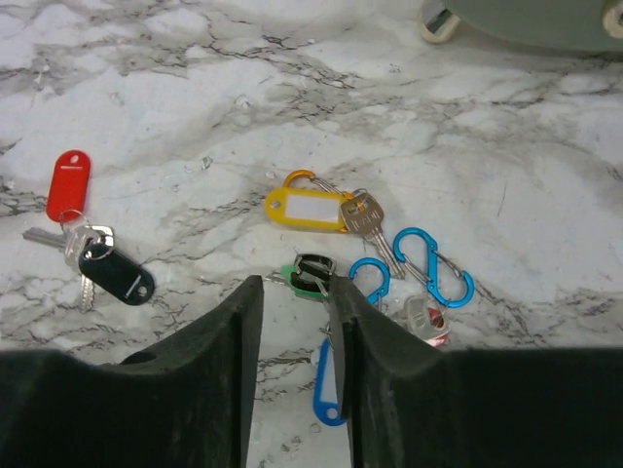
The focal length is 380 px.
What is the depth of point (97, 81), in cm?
25.5
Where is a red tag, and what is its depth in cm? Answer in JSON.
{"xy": [72, 168], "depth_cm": 24.1}
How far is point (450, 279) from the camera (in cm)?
21.0
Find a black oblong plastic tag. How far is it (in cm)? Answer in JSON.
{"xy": [107, 267], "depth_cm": 22.4}
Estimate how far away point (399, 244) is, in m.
0.22
